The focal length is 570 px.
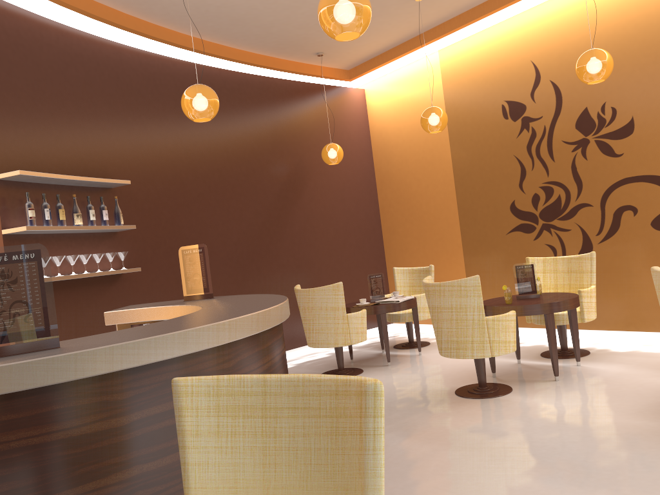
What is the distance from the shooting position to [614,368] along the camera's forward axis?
5074 mm

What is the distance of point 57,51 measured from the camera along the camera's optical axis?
535cm

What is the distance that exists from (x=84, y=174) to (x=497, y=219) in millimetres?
4851

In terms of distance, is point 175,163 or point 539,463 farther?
point 175,163

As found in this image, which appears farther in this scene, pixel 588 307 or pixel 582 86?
pixel 582 86

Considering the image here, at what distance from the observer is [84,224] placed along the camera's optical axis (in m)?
5.40

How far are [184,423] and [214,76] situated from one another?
6.10 metres

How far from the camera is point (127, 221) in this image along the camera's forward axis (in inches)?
232

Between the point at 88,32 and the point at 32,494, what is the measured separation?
16.9 feet

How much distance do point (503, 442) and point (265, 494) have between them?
237 cm

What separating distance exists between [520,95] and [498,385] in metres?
3.68

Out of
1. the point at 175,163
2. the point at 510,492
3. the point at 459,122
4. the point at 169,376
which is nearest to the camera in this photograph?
the point at 169,376

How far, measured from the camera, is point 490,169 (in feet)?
23.9

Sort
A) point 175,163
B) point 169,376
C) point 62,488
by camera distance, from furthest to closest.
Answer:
point 175,163
point 169,376
point 62,488

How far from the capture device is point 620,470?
9.96 ft

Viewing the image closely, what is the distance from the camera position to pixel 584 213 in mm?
6401

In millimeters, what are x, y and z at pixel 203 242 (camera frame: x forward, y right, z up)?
(6744, -1487, 57)

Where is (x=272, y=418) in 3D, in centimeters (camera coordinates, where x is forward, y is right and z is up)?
(175, -18, -52)

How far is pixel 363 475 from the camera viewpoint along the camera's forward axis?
55.0 inches

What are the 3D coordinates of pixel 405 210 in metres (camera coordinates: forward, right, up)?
(8.52, 1.13, 0.55)

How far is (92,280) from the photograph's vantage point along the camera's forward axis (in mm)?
5418

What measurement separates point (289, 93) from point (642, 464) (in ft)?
20.8

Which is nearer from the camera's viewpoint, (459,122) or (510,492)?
(510,492)
